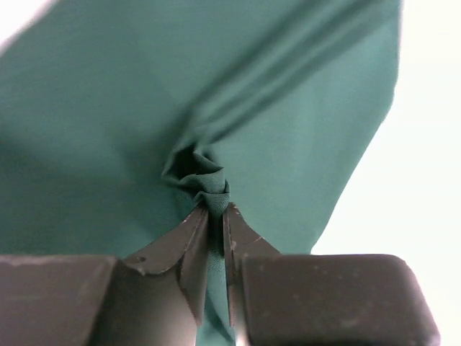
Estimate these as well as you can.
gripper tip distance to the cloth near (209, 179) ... 2.0 cm
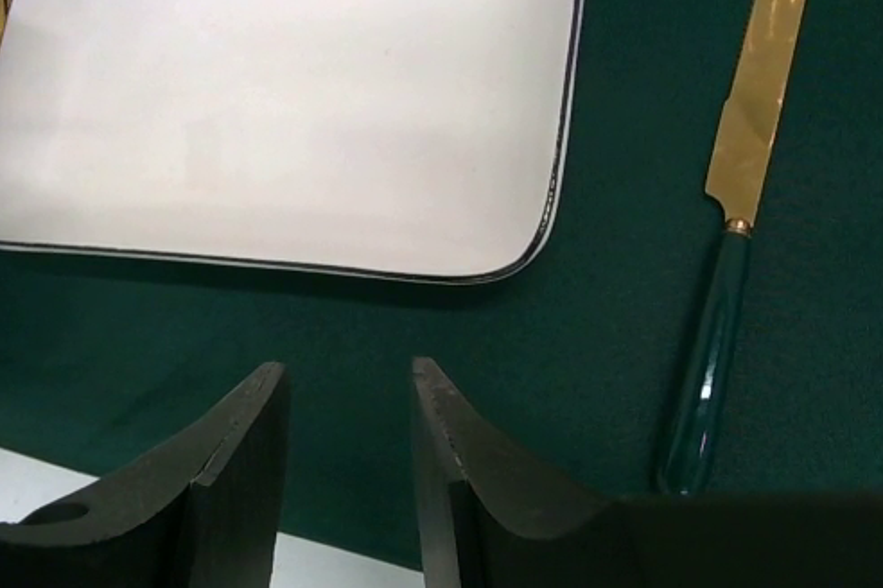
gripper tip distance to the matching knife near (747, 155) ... 15.2 cm
